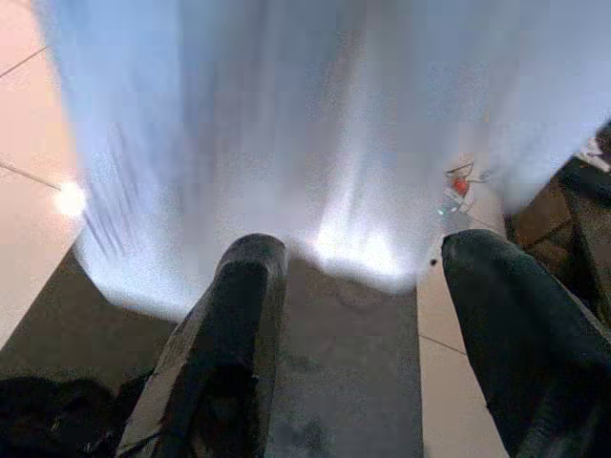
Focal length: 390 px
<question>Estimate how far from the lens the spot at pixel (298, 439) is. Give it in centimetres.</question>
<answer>It's about 38.7 cm away.</answer>
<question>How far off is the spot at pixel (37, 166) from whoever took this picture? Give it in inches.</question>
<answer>Its depth is about 32.9 in.</answer>
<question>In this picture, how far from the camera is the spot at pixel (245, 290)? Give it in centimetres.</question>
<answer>6.8 cm from the camera.</answer>
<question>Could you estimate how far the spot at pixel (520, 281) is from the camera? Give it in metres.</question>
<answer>Depth: 0.072 m.</answer>
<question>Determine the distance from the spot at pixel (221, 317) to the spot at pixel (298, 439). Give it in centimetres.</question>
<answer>~38.2 cm</answer>
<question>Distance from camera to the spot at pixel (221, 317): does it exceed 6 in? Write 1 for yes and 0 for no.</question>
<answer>0</answer>
